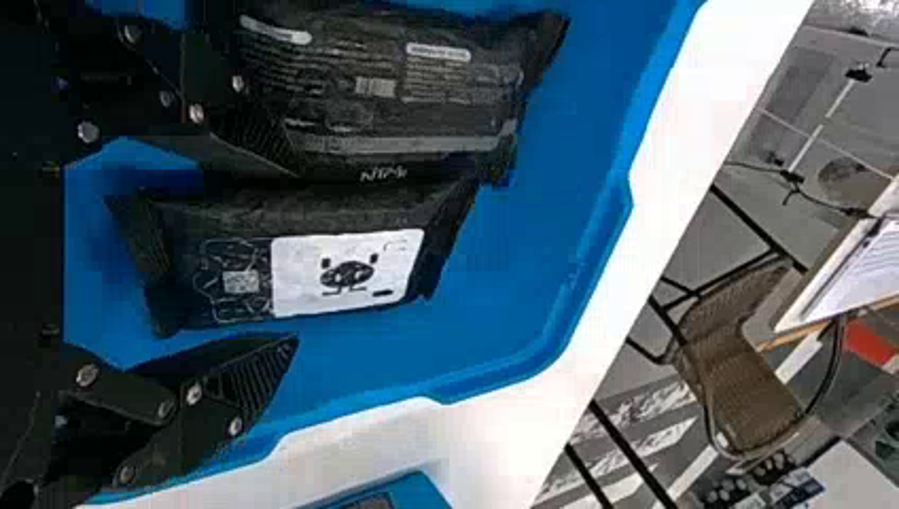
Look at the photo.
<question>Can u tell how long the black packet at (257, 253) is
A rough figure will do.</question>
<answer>138 mm.</answer>
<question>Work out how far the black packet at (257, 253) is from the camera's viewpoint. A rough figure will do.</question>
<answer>191 mm.</answer>
